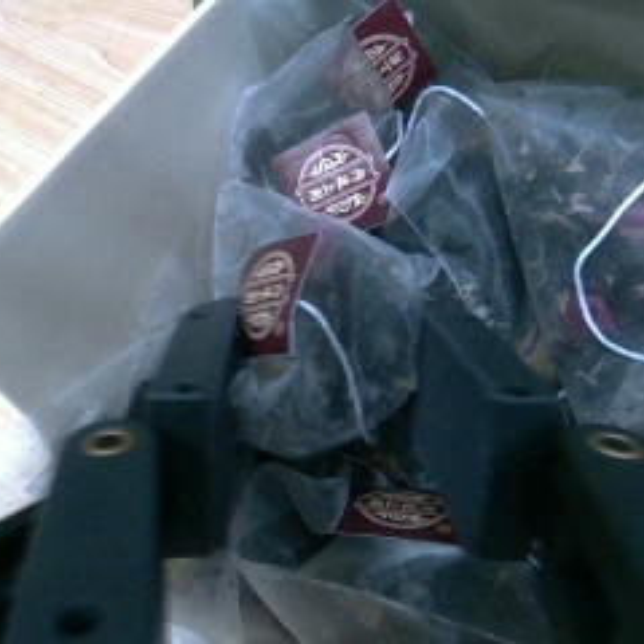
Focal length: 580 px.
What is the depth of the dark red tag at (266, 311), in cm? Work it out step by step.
Physical size ≈ 1.8 cm
Edges: (255, 356), (285, 239)
Apparent size = √((285 − 255)² + (356 − 239)²) = 121 px
Depth = focal length × physical size / apparent size = 580 × 1.8 / 121 = 8.6 cm
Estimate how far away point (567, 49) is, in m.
0.130
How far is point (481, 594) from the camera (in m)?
0.070
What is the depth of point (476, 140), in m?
0.101
